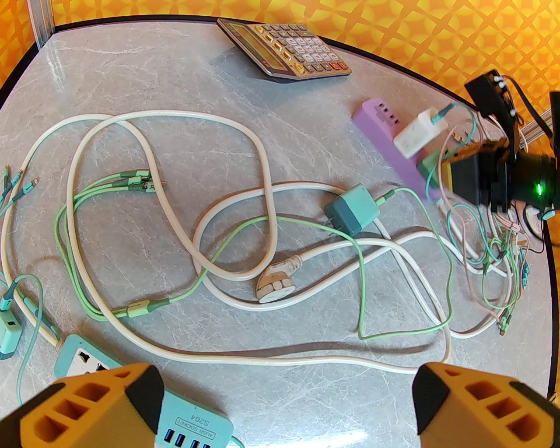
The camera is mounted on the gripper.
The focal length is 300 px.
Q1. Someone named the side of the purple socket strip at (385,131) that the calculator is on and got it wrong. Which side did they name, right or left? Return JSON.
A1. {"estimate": "right"}

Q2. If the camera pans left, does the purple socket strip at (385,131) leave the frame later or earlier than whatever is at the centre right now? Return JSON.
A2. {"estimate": "earlier"}

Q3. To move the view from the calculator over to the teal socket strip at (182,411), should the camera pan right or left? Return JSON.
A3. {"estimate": "left"}

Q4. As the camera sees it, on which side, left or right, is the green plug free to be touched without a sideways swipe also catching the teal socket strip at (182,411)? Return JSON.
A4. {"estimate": "right"}

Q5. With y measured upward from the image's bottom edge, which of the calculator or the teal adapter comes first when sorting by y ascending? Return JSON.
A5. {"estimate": "the teal adapter"}

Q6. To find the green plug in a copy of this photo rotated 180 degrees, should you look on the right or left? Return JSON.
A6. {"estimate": "left"}

